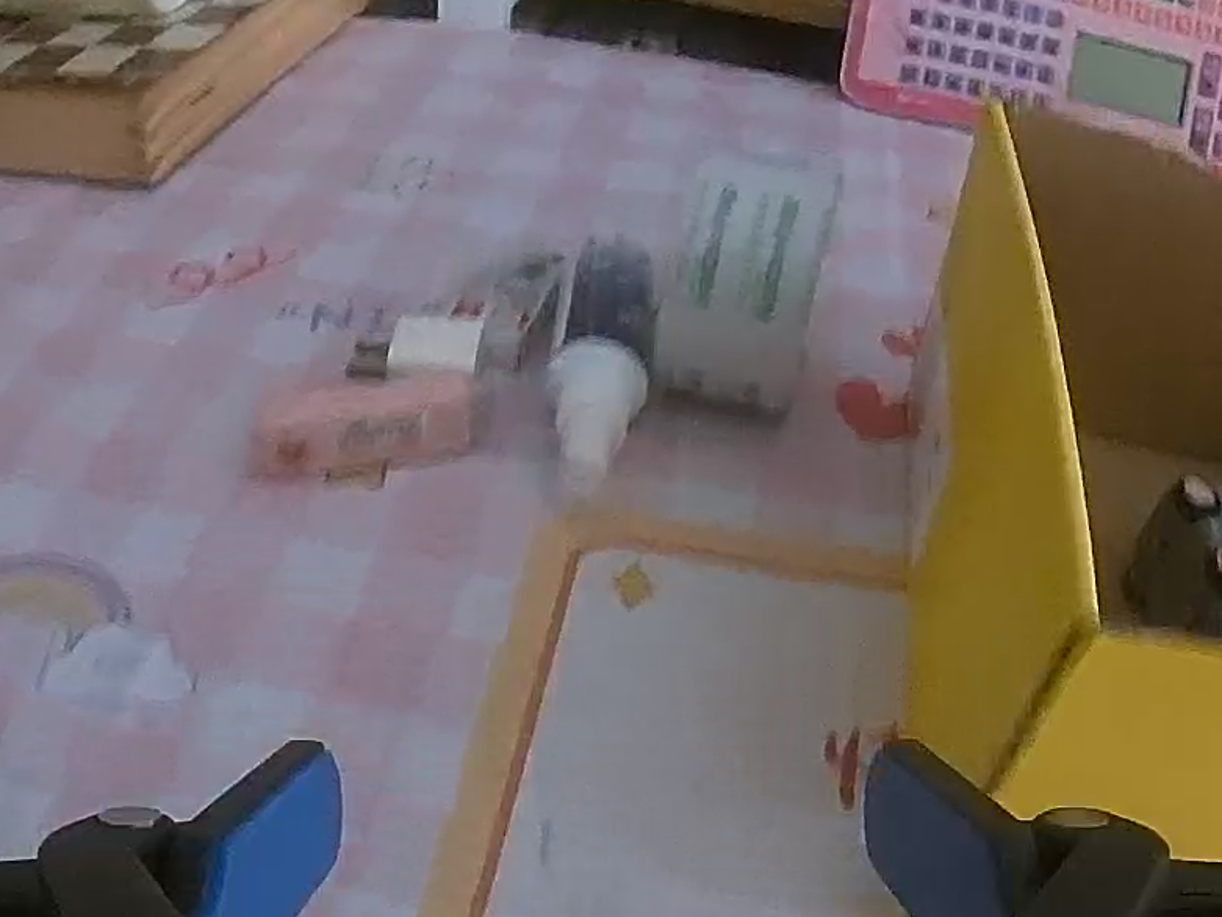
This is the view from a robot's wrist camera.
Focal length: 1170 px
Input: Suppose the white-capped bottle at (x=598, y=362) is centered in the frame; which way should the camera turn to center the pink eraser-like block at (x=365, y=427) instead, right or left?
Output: Left.
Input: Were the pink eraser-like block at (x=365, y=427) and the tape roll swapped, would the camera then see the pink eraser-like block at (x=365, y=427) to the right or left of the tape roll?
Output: Right.
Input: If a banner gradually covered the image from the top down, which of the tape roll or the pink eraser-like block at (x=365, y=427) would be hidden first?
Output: The tape roll.
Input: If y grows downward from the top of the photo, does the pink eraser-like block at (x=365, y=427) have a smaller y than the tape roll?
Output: No.
